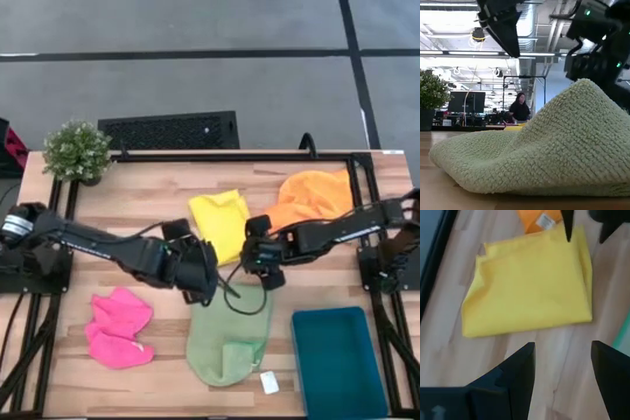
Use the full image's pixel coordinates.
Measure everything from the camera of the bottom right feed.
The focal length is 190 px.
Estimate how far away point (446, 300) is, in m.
0.382
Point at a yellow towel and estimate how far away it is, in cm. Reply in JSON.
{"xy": [531, 286], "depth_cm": 31.1}
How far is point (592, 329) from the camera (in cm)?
26.4
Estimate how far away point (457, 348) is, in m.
0.351
